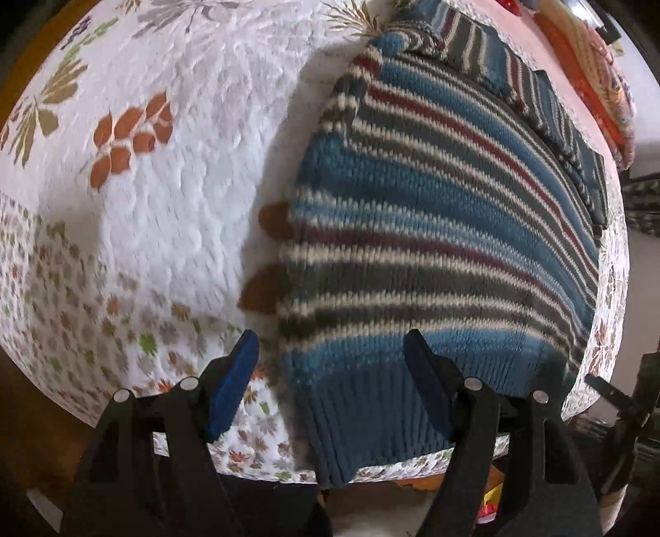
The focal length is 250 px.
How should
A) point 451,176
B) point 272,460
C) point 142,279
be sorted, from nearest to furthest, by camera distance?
1. point 142,279
2. point 272,460
3. point 451,176

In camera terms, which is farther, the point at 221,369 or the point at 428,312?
the point at 428,312

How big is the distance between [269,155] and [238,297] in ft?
0.29

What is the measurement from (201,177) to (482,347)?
0.25 metres

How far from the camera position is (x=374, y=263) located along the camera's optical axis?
15.9cm

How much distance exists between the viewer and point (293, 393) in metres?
0.15

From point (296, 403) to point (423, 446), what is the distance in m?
0.10

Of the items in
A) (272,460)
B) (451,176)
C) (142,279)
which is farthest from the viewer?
(451,176)

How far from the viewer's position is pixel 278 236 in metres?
0.15

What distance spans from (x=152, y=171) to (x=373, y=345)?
188 mm

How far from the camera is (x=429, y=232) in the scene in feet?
0.55

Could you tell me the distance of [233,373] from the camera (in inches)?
3.25

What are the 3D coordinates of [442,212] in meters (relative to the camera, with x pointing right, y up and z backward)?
(0.082, 0.044, -0.170)

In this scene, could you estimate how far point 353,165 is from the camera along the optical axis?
5.86 inches

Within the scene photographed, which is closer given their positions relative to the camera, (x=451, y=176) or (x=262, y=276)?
(x=262, y=276)

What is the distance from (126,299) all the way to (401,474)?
0.27 m

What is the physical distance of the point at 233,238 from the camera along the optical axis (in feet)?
0.47

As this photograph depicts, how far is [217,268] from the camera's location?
140 millimetres

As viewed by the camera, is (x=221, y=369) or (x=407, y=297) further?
(x=407, y=297)

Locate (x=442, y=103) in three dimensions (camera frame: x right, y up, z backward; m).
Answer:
(0.094, 0.142, -0.164)

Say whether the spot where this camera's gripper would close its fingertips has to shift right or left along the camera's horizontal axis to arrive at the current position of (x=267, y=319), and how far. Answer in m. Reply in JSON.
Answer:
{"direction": "left", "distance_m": 0.038}

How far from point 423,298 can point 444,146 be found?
0.12m

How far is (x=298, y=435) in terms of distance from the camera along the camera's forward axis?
0.15 meters

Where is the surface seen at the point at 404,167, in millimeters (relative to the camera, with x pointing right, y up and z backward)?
(50, 72, -158)

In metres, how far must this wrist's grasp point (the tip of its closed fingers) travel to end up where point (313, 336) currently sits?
0.02

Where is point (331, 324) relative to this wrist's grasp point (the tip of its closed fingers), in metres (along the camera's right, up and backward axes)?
(0.000, 0.003, -0.022)

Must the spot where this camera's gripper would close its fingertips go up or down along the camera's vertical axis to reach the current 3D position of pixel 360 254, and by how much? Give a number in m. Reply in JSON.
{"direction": "up", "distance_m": 0.046}
